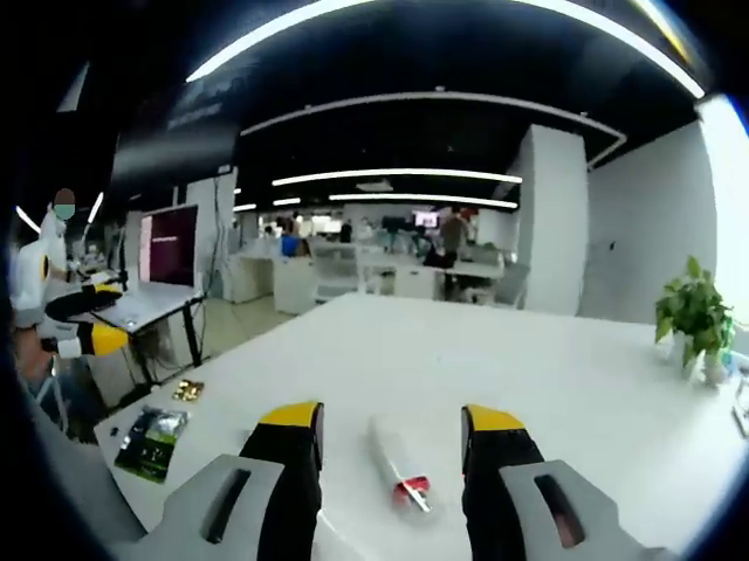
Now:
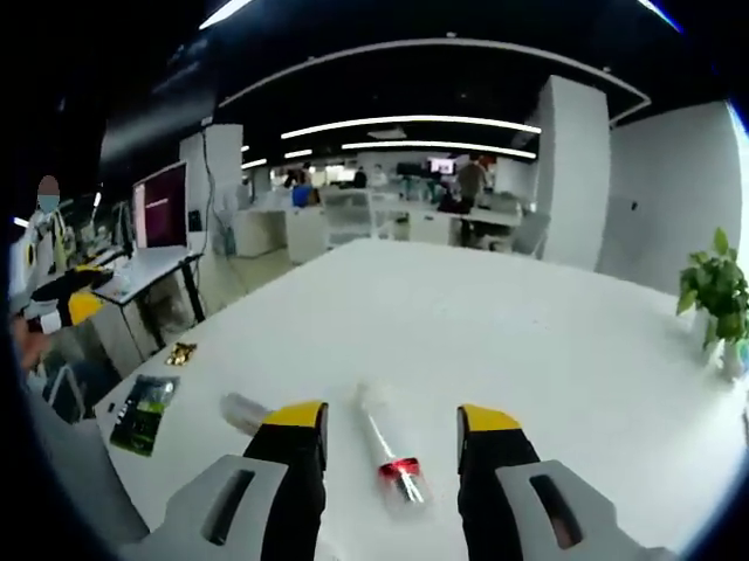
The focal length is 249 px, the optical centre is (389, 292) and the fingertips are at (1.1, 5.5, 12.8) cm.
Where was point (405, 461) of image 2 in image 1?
[415, 479]
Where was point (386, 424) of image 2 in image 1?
[396, 451]
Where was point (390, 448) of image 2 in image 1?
[399, 470]
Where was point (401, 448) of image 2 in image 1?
[410, 469]
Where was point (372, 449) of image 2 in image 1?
[384, 472]
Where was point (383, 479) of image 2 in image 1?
[397, 495]
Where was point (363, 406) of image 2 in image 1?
[374, 436]
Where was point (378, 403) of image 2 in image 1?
[387, 434]
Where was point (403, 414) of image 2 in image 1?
[410, 442]
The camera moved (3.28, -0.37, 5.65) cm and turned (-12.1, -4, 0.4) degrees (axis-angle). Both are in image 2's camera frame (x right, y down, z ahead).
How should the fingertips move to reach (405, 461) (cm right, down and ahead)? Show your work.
In image 1: (415, 479)
Lens distortion: too large to triangulate
Depth by eye ≈ 18.2 cm
Right of the camera ≈ 1.4 cm
Down from the camera ≈ 14.9 cm
Offset = (right, down, depth) − fingertips = (1.4, 14.9, 18.2) − (1.1, 5.5, 12.8) = (0.3, 9.4, 5.4) cm
Between the fingers? no
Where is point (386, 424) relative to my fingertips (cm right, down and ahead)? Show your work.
In image 1: (396, 451)
Lens distortion: too large to triangulate
Depth by eye ≈ 21.9 cm
Right of the camera ≈ -0.3 cm
Down from the camera ≈ 13.0 cm
Offset = (right, down, depth) − fingertips = (-0.3, 13.0, 21.9) − (1.1, 5.5, 12.8) = (-1.4, 7.5, 9.1) cm
Between the fingers? no
